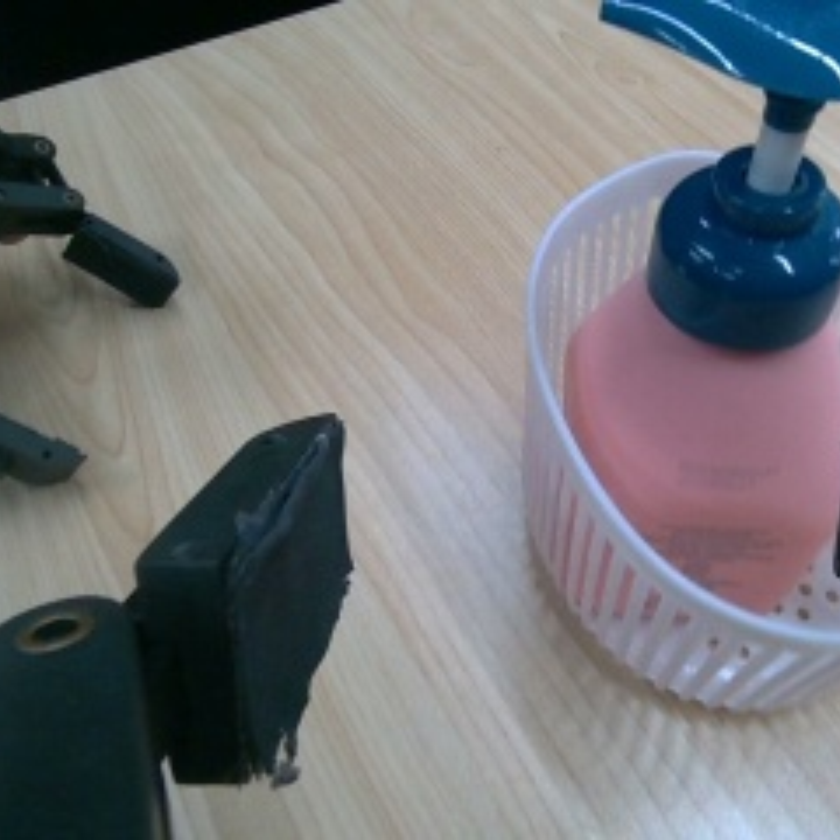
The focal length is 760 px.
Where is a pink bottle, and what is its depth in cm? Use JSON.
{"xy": [705, 386], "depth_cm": 15.1}
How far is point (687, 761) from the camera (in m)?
0.210
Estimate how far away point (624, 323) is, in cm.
16.4
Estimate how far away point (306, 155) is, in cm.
37.2
